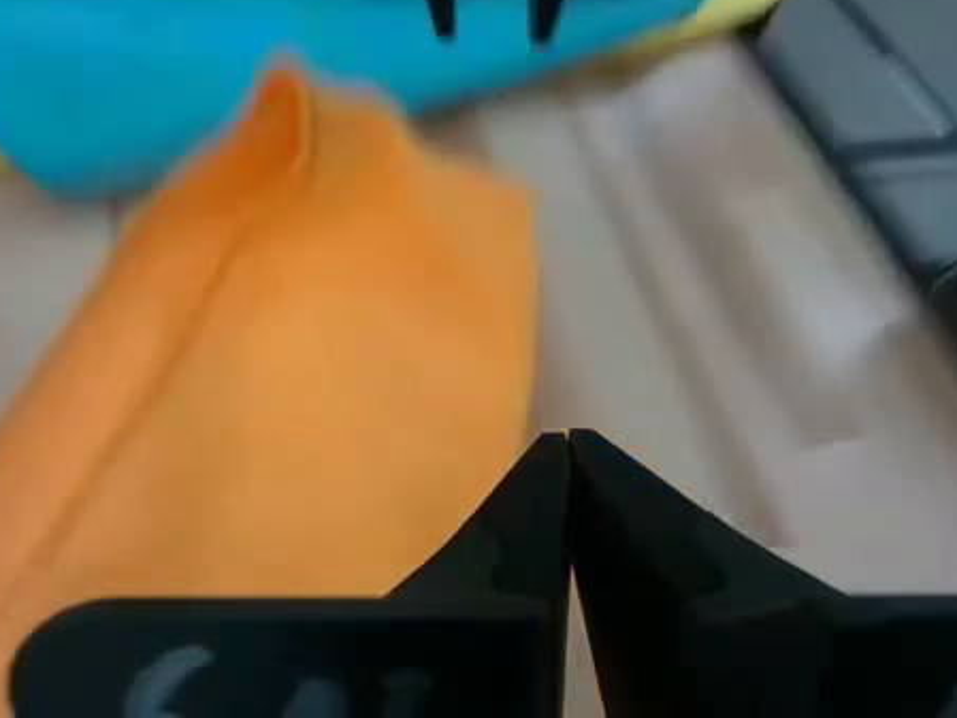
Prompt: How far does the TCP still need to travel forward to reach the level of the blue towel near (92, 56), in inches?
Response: 6.0

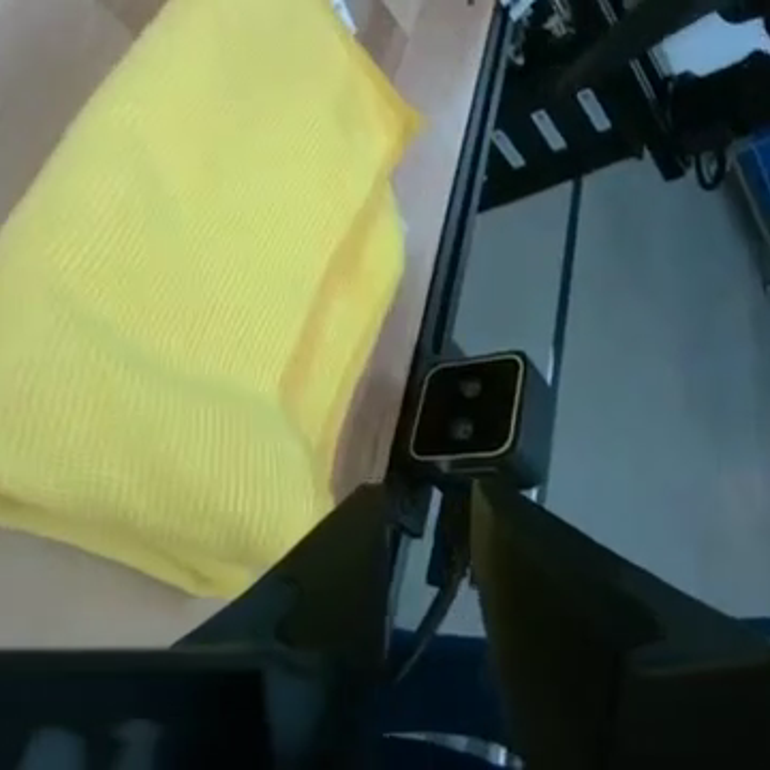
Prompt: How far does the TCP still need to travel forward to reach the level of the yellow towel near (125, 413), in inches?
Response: 2.3

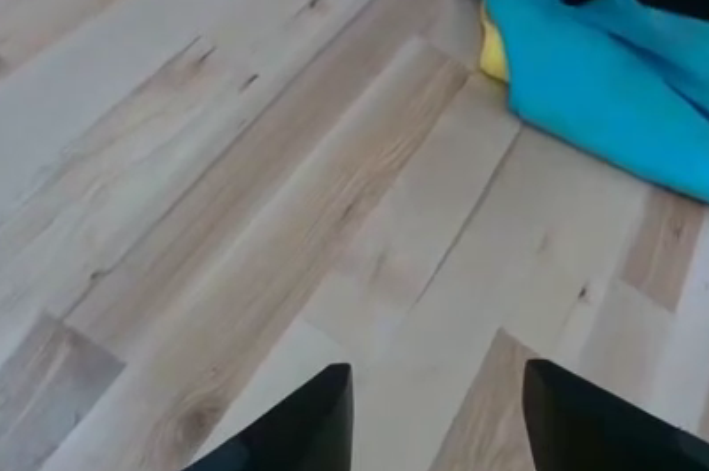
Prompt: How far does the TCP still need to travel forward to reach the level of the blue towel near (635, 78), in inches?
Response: 12.1

